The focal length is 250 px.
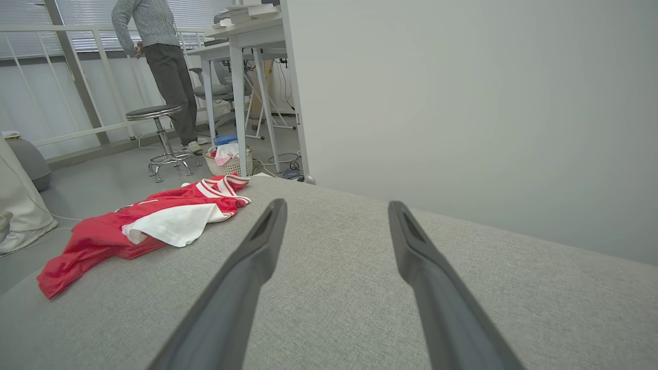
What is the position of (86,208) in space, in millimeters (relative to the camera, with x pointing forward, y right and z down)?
(1433, -1418, 144)

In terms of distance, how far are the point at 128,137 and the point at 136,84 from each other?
1.874ft

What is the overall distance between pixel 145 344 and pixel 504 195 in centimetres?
64.6

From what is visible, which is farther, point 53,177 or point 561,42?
point 53,177

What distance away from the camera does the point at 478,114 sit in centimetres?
50.6

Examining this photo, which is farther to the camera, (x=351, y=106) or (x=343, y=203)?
(x=351, y=106)

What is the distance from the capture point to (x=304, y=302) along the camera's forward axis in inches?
10.10

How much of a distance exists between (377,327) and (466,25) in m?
0.528

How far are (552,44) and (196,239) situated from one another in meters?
0.650

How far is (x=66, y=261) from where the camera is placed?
1.075ft

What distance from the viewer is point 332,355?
0.206 metres

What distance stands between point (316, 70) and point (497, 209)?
1.875 feet

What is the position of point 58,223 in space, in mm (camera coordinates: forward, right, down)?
(1315, -1472, 215)

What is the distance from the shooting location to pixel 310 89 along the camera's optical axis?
73.6 centimetres

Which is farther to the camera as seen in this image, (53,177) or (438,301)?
(53,177)

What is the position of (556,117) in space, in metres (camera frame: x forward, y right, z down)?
(0.433, 0.406, -0.118)

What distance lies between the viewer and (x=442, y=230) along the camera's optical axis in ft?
1.156

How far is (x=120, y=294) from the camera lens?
0.298 meters

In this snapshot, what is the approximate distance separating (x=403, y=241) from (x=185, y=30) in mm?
3563

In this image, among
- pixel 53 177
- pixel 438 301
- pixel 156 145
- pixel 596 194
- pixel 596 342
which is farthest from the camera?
pixel 156 145

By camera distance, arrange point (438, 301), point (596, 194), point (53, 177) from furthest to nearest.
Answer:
point (53, 177) > point (596, 194) > point (438, 301)

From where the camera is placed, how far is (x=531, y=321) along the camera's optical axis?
0.215 m

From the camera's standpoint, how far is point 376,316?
0.765 feet
